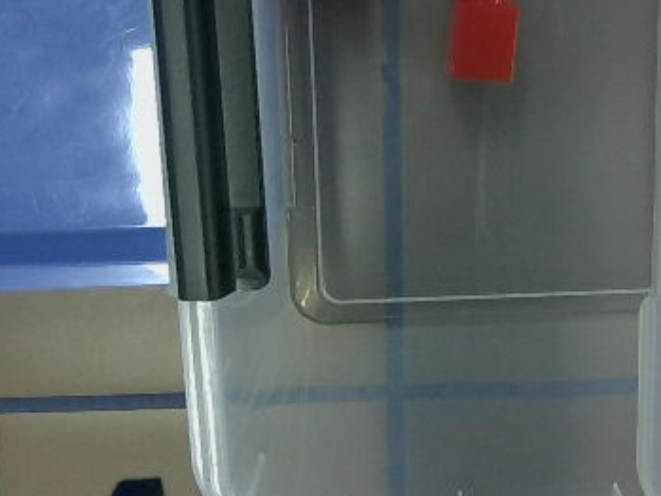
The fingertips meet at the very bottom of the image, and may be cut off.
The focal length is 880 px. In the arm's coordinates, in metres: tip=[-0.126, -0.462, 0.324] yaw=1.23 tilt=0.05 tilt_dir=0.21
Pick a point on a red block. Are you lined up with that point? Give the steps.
Red block: pixel (487, 14)
Where the gripper would land: (368, 189)
Error right in the picture ≈ 0.058 m
Error up in the picture ≈ 0.093 m
Picture right, in the arm's axes = (cos(yaw), sin(yaw)) = (cos(1.23), sin(1.23)) = (0.334, 0.942)
Picture up, in the arm's axes = (-sin(yaw), cos(yaw)) = (-0.942, 0.334)
Move = error right × picture right + error up × picture up = 0.058 × (0.334, 0.942) + 0.093 × (-0.942, 0.334) = (-0.068, 0.086) m
Target = tip + move = (-0.126, -0.462) + (-0.068, 0.086) = (-0.194, -0.376) m
Distance to move = √((-0.068)² + 0.086²) = 0.110 m
Lined up (within 0.02 m)? 0.110 ≥ 0.02, so no
